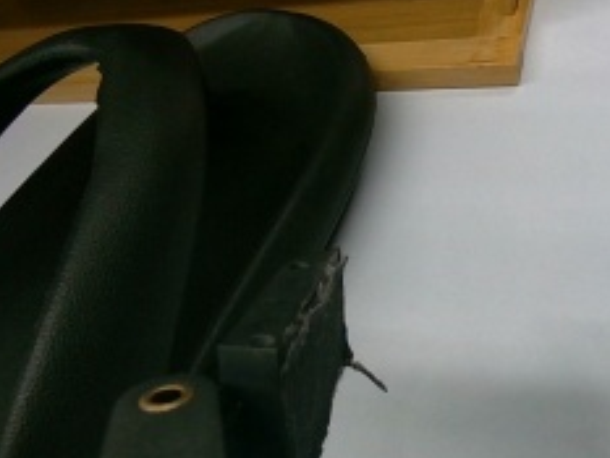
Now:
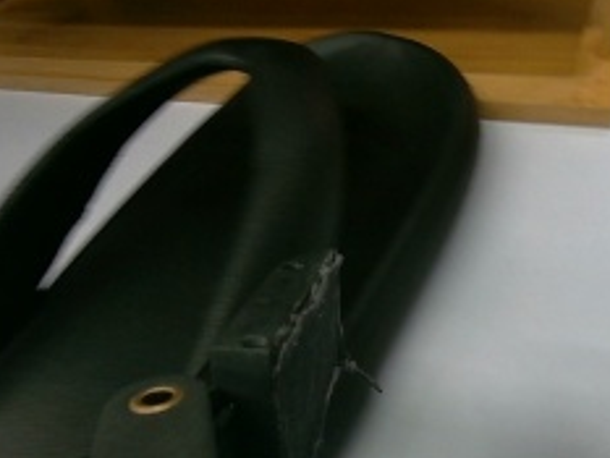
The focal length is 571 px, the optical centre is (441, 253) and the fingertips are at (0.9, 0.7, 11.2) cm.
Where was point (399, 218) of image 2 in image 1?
[284, 202]
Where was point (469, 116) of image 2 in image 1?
[365, 88]
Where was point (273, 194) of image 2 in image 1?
[117, 191]
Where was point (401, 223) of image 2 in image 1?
[287, 207]
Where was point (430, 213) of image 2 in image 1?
[318, 193]
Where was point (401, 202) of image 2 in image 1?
[288, 185]
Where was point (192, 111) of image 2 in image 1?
[72, 114]
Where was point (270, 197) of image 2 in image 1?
[113, 194]
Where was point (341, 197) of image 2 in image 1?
[204, 186]
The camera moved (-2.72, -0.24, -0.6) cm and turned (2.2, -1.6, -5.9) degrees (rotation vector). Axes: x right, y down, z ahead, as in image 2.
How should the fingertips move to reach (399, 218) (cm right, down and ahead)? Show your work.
Same point in image 1: (284, 202)
Lens distortion: small
Corrected for the turn = (284, 202) rotated by (-2.2, 1.6, 5.9) degrees = (306, 209)
Disparity in x = 306 − 399 = -93 px
Pixels from centre = 306 − 441 = -135 px
Depth = (focal length × move right − pixels from centre × move ahead) ÷ disparity = (571 × (-2.72) − (-135) × (-0.6)) ÷ (-93) = (-1553.12 − 81) ÷ (-93) = -1634.12 ÷ (-93) = 17.6 cm
Right of the camera = (x − centre x) × depth ÷ focal length = (399 − 441) × 17.6 ÷ 571 = -1.3 cm
Down from the camera = (y − centre y) × depth ÷ focal length = (218 − 253) × 17.6 ÷ 571 = -1.1 cm
Offset = (right, down, depth) − fingertips = (-1.3, -1.1, 17.6) − (0.9, 0.7, 11.2) = (-2.2, -1.8, 6.4) cm
If I closed now, would that point be between the fingertips? no
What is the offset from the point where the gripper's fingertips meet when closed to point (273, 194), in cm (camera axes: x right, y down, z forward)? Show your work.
Same point in image 1: (117, 191)
Lens distortion: small
Corrected for the turn = (117, 191) rotated by (-2.2, 1.6, 5.9) degrees = (146, 182)
Disparity in x = 146 − 273 = -127 px
Pixels from centre = 146 − 441 = -295 px
Depth = (focal length × move right − pixels from centre × move ahead) ÷ disparity = (571 × (-2.72) − (-295) × (-0.6)) ÷ (-127) = (-1553.12 − 177) ÷ (-127) = -1730.12 ÷ (-127) = 13.6 cm
Right of the camera = (x − centre x) × depth ÷ focal length = (273 − 441) × 13.6 ÷ 571 = -4.0 cm
Down from the camera = (y − centre y) × depth ÷ focal length = (194 − 253) × 13.6 ÷ 571 = -1.4 cm
Offset = (right, down, depth) − fingertips = (-4.0, -1.4, 13.6) − (0.9, 0.7, 11.2) = (-4.9, -2.1, 2.4) cm
If I closed now, would that point be between the fingertips? no
